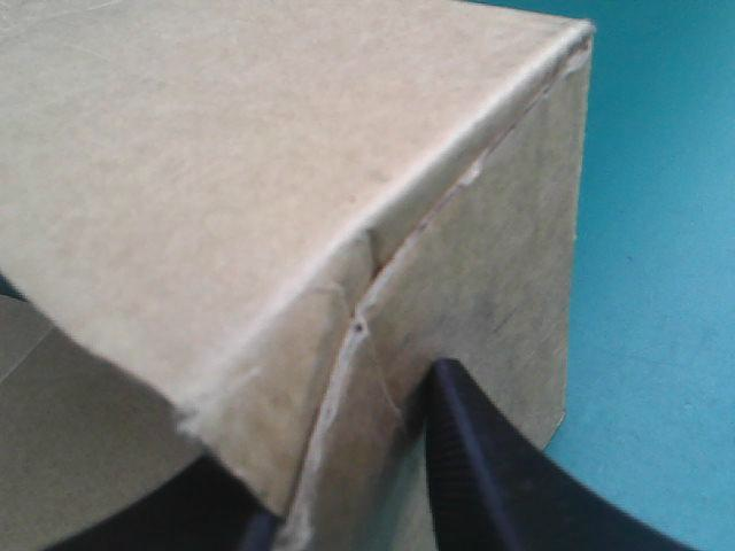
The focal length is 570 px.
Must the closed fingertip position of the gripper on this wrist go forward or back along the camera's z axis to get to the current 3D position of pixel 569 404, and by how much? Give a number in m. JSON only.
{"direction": "forward", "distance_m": 0.124}

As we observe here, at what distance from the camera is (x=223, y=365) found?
0.065 m

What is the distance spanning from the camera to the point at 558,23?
0.117 metres

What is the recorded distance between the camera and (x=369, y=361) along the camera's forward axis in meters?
0.089

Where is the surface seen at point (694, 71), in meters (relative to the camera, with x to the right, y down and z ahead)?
(0.185, -0.100, 0.323)

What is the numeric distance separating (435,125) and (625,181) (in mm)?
238

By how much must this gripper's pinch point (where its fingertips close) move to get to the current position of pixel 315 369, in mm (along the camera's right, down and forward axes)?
(-8, -16, -44)

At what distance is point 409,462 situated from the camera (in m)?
0.114

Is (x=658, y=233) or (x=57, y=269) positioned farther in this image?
(x=658, y=233)

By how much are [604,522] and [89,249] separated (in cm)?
7.6

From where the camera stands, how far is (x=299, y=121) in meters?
0.101

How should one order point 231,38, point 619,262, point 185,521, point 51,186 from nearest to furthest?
point 185,521, point 51,186, point 231,38, point 619,262

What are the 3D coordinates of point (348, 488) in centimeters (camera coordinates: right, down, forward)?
(-0.3, 4.0, 9.6)

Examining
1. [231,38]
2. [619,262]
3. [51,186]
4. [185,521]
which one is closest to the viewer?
[185,521]

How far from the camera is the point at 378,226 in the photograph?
8.2cm

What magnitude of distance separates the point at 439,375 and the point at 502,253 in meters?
0.030

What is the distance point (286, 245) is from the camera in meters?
0.078

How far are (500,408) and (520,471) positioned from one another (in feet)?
0.273

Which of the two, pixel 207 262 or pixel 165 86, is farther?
pixel 165 86

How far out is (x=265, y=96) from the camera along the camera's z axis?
0.358 ft

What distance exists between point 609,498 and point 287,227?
20.4cm

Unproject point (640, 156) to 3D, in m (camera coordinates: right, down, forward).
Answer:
(0.145, -0.049, 0.304)

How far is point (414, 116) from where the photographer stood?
3.85 inches

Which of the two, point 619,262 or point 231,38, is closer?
point 231,38

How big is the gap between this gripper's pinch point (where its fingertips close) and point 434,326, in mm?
28

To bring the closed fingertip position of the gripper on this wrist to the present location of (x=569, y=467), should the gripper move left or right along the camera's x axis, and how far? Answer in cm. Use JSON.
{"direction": "right", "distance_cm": 8.1}

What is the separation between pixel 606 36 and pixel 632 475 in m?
0.264
